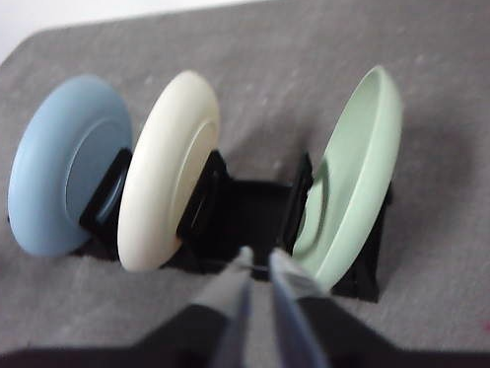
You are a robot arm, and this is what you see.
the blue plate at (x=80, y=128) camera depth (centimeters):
43.0
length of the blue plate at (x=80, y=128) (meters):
0.182
